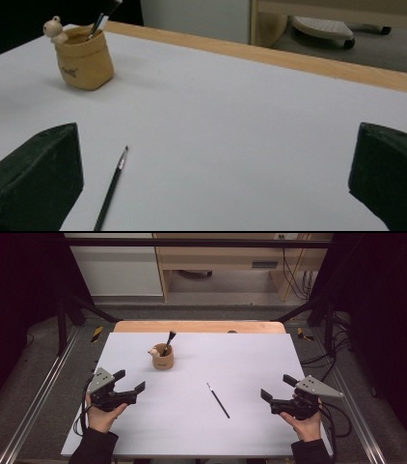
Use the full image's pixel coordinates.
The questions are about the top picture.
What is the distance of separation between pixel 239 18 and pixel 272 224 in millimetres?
1480

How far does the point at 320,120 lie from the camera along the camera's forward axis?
0.356 meters

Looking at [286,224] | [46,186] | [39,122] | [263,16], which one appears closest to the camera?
[46,186]

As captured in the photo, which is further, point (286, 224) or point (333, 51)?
point (333, 51)

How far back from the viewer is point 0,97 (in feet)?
1.445

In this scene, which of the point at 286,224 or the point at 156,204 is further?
the point at 156,204

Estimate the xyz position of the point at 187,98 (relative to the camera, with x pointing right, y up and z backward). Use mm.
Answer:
(-23, 24, -409)

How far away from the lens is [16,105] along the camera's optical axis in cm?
41.9

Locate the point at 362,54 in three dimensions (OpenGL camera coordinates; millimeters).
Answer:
(932, 361, -1760)

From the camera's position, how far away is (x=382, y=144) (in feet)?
0.269

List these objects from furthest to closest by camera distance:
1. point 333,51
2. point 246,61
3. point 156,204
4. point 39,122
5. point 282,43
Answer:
point 282,43, point 333,51, point 246,61, point 39,122, point 156,204

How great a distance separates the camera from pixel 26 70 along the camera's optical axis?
50.9 cm

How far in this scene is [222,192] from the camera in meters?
0.278

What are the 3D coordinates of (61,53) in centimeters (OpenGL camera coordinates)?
(-20.4, 9.0, -40.8)

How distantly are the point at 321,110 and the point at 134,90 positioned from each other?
0.849ft

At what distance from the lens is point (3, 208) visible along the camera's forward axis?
2.17 inches

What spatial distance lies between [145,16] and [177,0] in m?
0.283

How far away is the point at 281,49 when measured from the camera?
188.8 centimetres

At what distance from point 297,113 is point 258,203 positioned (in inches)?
5.78

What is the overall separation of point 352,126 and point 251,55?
24.6 cm

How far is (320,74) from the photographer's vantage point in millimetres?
474

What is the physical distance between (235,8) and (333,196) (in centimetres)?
145.1
